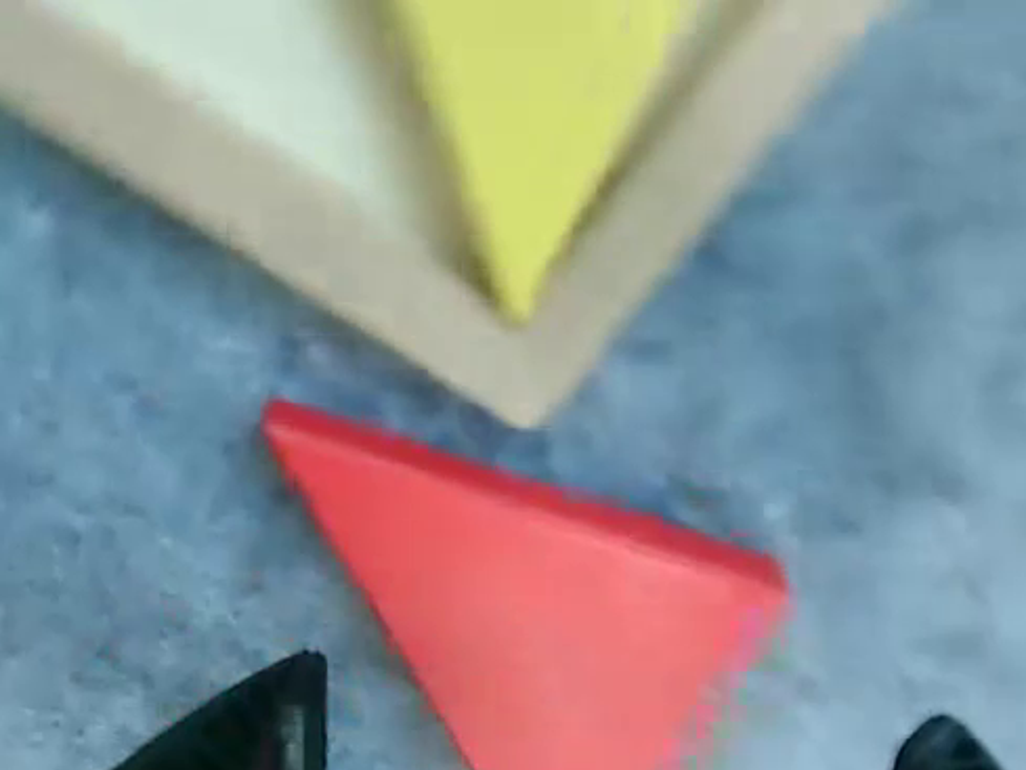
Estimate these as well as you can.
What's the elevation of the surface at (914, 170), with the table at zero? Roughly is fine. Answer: 0.00 metres.
